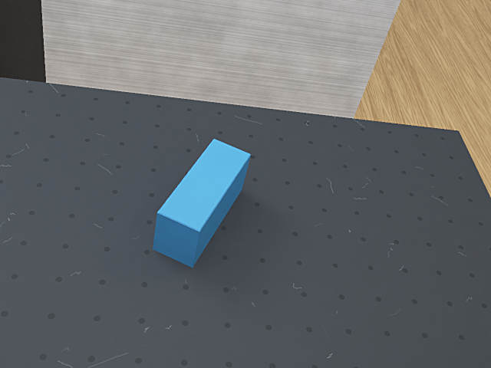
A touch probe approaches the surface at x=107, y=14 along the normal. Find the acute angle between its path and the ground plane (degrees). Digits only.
0

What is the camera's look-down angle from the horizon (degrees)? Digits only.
44

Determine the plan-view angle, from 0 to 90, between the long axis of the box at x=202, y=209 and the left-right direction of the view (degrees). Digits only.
67

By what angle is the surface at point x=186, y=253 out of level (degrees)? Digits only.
90

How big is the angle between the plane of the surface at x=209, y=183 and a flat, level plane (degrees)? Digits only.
0

